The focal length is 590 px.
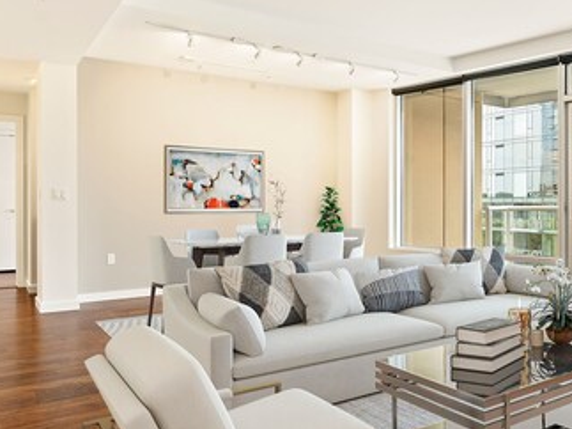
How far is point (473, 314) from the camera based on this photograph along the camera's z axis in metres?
3.87

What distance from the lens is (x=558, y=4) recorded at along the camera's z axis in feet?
16.9

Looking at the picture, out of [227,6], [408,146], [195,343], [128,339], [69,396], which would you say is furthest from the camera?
[408,146]

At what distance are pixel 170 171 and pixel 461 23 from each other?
156 inches

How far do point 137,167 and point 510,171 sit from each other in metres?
4.59

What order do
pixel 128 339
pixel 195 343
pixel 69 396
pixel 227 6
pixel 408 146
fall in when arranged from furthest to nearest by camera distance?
pixel 408 146 → pixel 227 6 → pixel 69 396 → pixel 195 343 → pixel 128 339

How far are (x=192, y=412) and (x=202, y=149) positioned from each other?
6.65 meters

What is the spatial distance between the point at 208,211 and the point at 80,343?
3191mm

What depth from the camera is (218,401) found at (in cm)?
155

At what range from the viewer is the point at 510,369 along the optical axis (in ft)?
7.95

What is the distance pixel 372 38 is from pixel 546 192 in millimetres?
2646

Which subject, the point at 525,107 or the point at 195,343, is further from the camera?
the point at 525,107

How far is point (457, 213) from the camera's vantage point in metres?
7.65

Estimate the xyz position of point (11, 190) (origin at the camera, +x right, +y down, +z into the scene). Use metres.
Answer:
(-4.33, -0.38, 10.09)

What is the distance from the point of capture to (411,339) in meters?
3.52

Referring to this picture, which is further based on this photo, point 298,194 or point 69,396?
point 298,194

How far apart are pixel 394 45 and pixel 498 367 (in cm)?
515

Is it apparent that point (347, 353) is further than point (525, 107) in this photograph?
No

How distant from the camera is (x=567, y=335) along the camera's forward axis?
9.19 ft

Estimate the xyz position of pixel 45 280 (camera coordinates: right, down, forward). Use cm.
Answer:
(-245, 69, 645)

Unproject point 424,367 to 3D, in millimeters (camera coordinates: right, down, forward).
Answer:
(614, 679, 2564)

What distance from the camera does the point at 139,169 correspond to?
7569mm

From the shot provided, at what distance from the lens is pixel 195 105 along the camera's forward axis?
788 cm
